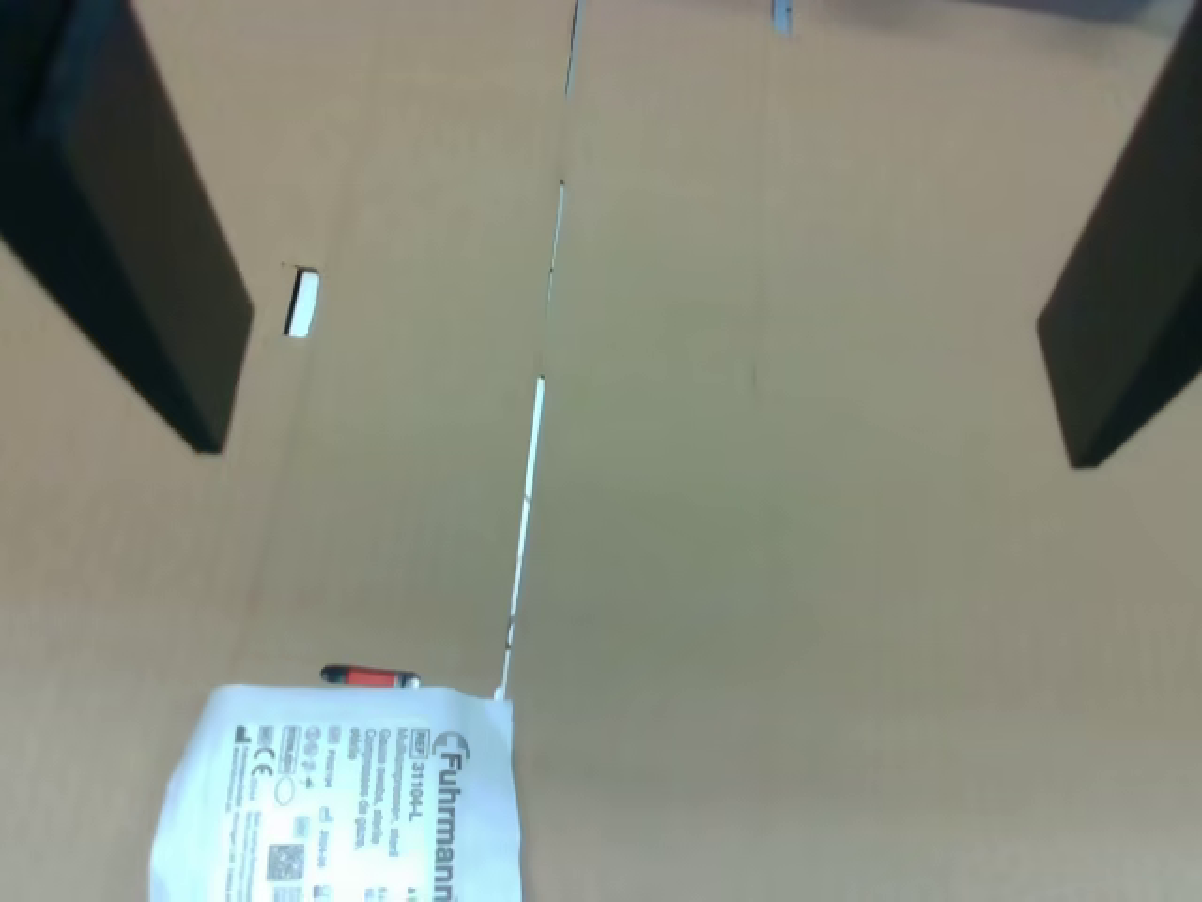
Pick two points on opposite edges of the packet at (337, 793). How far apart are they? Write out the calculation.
Real size ≈ 8.6 cm
Edges: (166, 793), (515, 793)
Size in the image = 515 - 166 = 349 px
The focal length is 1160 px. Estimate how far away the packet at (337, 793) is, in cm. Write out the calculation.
Distance = focal length · real size / size in the image = 1160 · 8.6 / 349 = 28.6 cm
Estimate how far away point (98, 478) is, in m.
0.349
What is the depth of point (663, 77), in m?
0.450
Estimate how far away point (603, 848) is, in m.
0.318
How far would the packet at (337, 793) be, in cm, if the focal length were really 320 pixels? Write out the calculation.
Distance = focal length · real size / size in the image = 320 · 8.6 / 349 = 7.9 cm
